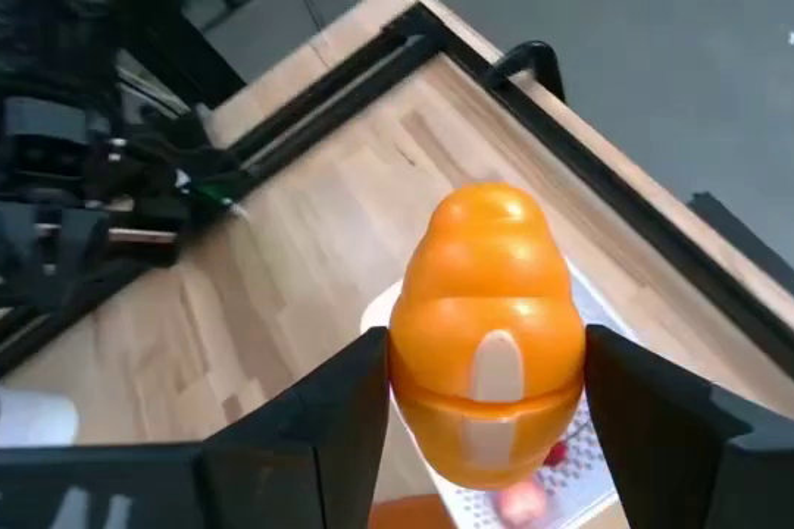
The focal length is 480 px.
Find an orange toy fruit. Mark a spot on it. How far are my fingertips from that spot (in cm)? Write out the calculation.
Where the fingertips would meet: pixel (495, 345), depth ≈ 10.9 cm
Orange toy fruit: pixel (485, 325), depth ≈ 9.1 cm
Ahead = object depth - fingertip depth = 9.1 - 10.9 = -1.8 cm
Right of the fingertips ≈ -0.3 cm
Down from the fingertips ≈ -0.7 cm
Distance = √(ahead² + right² + down²) = √((-1.8)² + (-0.3)² + (-0.7)²) = 2.0 cm
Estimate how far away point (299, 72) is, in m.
0.632
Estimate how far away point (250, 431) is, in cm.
6.2
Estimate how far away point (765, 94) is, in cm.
134.3
